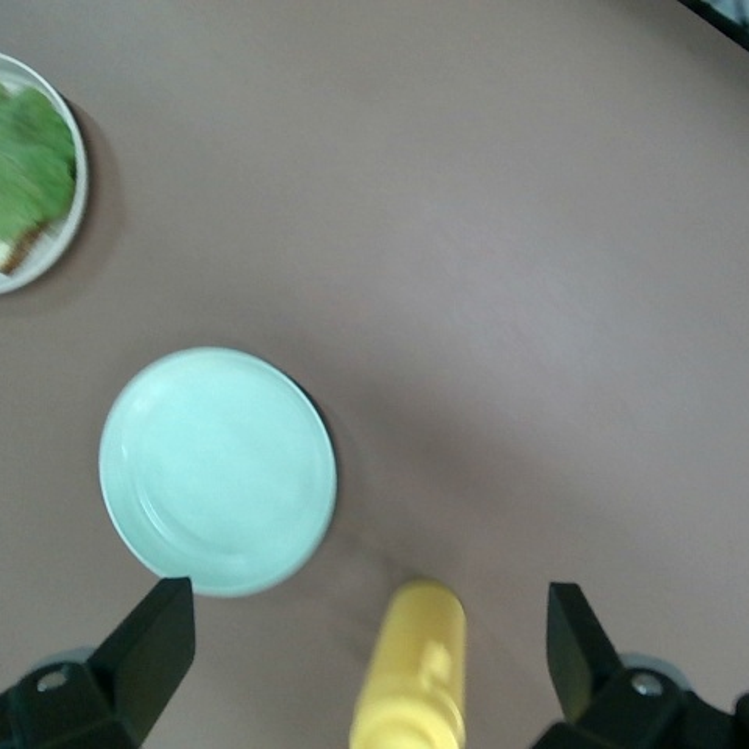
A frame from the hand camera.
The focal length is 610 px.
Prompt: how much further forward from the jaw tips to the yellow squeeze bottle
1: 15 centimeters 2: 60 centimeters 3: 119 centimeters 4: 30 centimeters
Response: 1: 15 centimeters

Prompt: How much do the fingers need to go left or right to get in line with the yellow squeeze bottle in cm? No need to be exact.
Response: 1 centimeter to the right.

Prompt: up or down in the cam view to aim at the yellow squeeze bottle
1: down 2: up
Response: 1: down

